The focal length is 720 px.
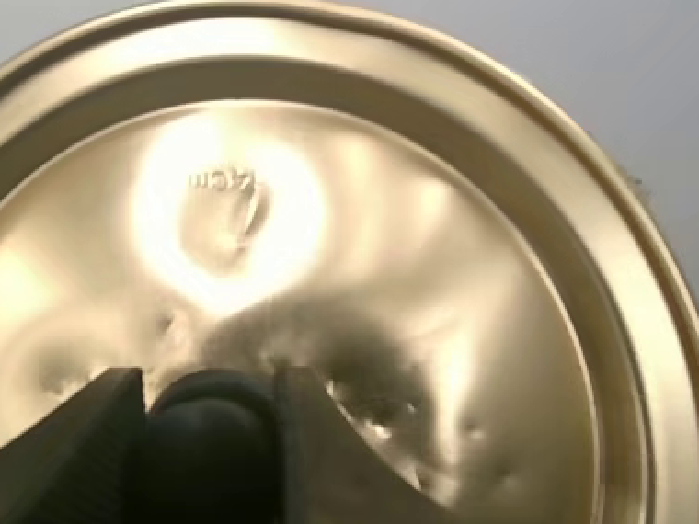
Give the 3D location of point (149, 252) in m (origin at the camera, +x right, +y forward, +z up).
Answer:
(-0.041, 0.143, 0.002)

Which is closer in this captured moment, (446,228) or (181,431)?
(181,431)

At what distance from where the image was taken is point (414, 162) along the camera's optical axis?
0.145 m

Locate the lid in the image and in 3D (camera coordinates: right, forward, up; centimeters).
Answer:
(236, 221), at (-2.3, 14.3, 0.8)

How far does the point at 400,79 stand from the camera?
138 millimetres

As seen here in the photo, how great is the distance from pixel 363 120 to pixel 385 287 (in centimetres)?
3.4

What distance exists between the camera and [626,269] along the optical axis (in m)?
0.137

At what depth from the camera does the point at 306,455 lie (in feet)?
0.293

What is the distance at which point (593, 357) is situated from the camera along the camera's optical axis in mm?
144

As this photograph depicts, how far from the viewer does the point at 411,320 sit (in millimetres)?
144

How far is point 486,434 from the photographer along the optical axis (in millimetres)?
144

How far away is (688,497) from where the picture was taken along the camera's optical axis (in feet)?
0.444

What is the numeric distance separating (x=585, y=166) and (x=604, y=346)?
0.112 ft

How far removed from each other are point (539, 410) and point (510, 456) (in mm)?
10

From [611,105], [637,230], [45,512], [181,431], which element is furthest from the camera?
[611,105]

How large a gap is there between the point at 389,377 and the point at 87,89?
0.272 ft

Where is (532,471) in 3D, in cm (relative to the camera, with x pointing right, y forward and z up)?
(3.5, 14.4, -4.0)
